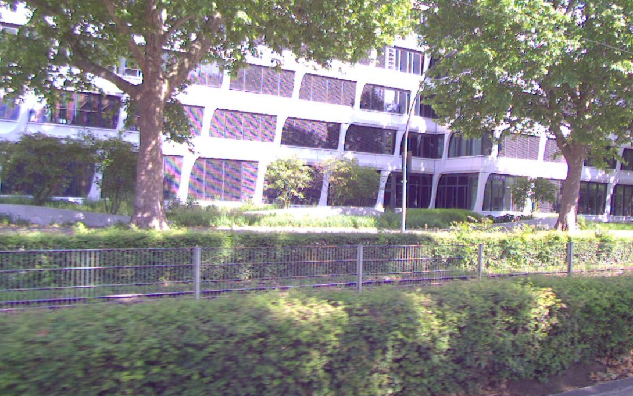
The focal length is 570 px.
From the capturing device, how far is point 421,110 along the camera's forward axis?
51903 millimetres

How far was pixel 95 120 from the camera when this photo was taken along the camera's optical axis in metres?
38.2

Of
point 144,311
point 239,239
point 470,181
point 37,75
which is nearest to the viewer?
point 144,311

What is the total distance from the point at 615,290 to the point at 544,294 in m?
0.99

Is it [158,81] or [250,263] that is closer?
[250,263]

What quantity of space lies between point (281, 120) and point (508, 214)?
1948cm

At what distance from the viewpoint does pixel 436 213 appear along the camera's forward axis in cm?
3740

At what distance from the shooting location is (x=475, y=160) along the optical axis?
47.5 metres

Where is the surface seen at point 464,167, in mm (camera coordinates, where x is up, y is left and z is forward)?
(2483, -12603, 48737)

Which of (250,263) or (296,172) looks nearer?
(250,263)

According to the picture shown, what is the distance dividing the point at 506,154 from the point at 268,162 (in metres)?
23.5

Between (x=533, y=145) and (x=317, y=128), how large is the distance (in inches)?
786

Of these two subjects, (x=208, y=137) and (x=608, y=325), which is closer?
(x=608, y=325)

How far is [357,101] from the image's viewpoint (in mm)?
48141

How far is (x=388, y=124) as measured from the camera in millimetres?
49923

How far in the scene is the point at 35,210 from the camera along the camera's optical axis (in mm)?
23775

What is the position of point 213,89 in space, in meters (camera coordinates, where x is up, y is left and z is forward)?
(7.54, 7.52, 41.91)

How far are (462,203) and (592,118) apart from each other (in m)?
18.2

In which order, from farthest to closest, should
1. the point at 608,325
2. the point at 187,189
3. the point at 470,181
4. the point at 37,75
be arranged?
the point at 470,181
the point at 187,189
the point at 37,75
the point at 608,325

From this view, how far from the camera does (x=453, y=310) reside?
423cm

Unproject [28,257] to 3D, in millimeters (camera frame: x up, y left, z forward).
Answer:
(-932, 4669, 9364)

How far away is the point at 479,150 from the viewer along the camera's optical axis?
1869 inches

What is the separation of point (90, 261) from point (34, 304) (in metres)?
1.82
